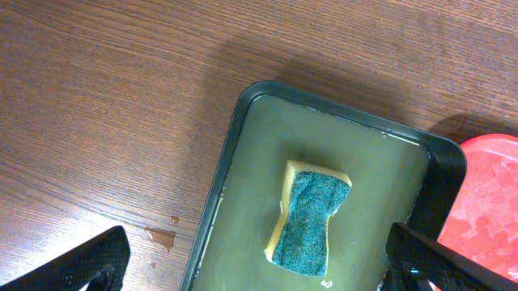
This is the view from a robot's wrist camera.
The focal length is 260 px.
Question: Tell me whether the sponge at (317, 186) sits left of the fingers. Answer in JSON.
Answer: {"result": false}

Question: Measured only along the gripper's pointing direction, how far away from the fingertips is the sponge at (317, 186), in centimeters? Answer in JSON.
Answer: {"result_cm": 11.0}

